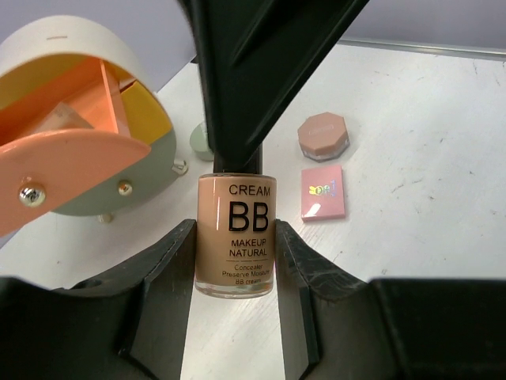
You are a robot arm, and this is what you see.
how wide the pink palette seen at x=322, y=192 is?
approximately 2.0 in
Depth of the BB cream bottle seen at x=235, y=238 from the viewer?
approximately 5.0 in
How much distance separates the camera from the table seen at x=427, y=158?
approximately 14.5 in
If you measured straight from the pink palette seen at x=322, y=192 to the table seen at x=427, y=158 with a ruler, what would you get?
approximately 5.1 in
